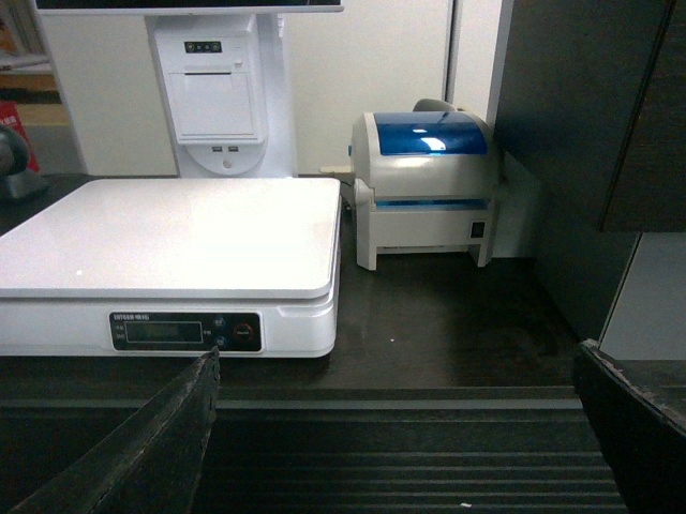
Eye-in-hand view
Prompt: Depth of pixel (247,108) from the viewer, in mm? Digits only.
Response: 591

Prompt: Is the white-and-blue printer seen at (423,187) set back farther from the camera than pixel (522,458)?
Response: Yes.

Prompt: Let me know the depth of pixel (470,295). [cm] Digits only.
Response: 50.9

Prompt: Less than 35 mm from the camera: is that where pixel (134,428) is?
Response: No.

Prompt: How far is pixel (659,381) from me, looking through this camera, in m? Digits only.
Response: 0.385

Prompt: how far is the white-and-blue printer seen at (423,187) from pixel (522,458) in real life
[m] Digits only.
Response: 0.302

